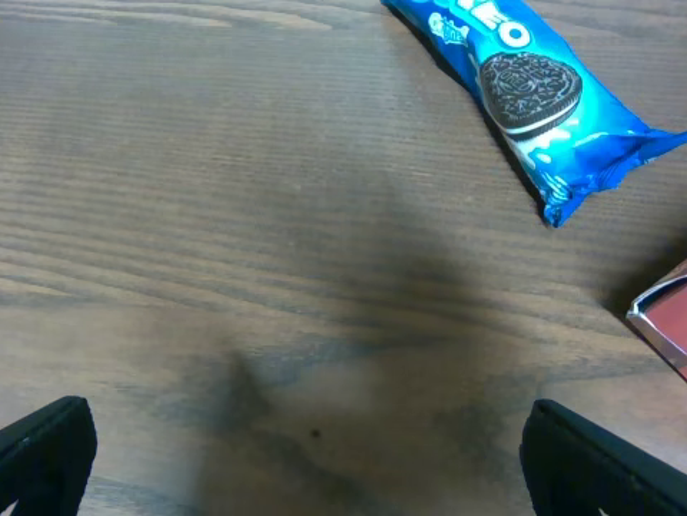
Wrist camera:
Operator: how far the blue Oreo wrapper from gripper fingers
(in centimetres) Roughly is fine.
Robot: 16
